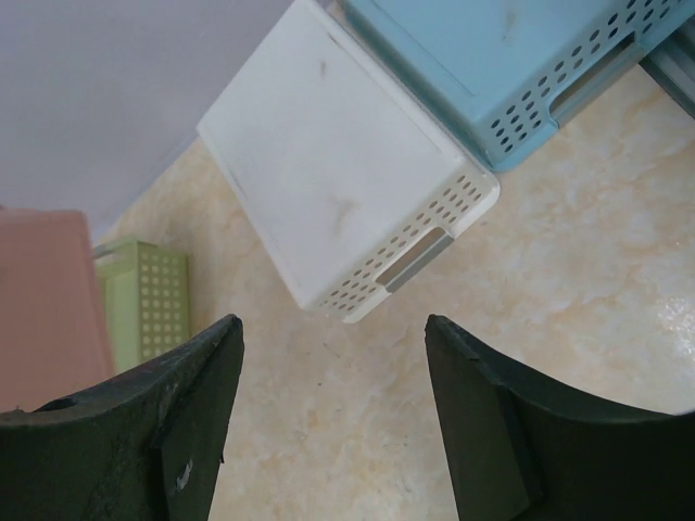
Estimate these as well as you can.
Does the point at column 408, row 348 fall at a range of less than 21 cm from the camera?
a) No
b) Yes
a
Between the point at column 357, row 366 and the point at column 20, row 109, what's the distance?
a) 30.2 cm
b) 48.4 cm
b
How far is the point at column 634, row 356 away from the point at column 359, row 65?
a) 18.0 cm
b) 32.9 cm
b
